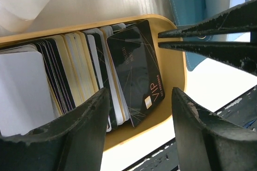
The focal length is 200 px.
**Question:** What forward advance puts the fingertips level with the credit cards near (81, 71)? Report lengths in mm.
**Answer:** 14 millimeters.

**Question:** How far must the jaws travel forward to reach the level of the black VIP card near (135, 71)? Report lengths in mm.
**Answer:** 30 millimeters.

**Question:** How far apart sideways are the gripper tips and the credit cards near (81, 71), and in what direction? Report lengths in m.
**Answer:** I'd say 0.044 meters left.

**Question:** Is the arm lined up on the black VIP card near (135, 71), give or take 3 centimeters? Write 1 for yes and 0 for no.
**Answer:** 1

